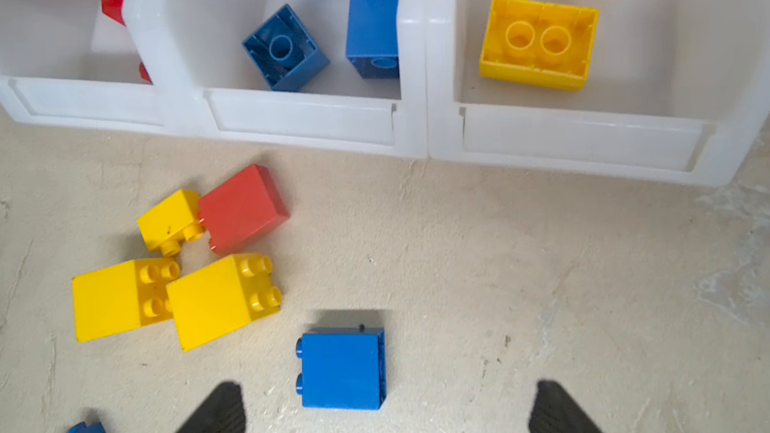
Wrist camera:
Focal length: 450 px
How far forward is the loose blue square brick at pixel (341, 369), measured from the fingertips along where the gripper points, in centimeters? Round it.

9 centimeters

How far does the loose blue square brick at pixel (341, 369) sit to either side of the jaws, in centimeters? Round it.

2 centimeters left

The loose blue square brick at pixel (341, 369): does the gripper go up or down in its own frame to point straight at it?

down

